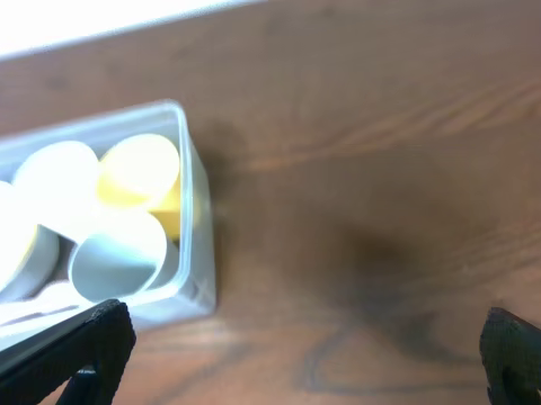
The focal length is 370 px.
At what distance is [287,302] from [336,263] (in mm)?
56

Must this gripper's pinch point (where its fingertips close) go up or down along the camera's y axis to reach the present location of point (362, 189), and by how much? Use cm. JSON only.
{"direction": "up", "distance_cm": 4.8}

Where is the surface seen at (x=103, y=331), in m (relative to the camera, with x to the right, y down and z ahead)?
(-0.039, 0.030, 0.088)

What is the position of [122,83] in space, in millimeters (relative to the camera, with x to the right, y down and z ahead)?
(-210, -170, 537)

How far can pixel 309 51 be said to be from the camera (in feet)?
1.616

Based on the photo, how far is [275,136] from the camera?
430 mm

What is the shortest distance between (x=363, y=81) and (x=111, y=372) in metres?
0.431

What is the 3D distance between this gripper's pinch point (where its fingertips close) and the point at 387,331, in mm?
234

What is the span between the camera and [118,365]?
0.095m

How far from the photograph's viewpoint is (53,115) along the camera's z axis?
1.746 ft

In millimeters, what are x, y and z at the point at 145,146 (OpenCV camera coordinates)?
(-109, -49, 332)

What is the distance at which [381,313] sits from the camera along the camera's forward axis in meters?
0.306

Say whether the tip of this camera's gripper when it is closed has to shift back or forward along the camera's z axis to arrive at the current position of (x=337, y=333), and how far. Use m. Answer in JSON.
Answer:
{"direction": "forward", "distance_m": 0.211}

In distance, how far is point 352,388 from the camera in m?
0.283

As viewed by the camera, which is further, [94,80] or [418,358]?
[94,80]

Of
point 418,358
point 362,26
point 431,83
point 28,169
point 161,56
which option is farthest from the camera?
point 161,56

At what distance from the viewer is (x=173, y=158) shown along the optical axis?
0.324 m

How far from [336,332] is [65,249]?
0.968 ft

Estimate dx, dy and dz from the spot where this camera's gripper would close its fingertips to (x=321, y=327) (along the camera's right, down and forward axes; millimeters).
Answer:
(37, 73, 216)

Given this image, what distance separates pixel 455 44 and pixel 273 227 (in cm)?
33.5

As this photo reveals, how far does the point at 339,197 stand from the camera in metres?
0.371

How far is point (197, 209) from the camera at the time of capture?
0.348 m

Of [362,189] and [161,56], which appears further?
[161,56]

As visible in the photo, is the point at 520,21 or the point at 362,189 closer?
the point at 362,189

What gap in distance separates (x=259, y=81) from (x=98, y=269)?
0.305 meters

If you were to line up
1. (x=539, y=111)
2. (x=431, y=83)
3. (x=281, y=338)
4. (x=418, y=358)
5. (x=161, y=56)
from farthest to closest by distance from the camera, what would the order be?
(x=161, y=56)
(x=431, y=83)
(x=539, y=111)
(x=281, y=338)
(x=418, y=358)

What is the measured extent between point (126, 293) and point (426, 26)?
18.91 inches
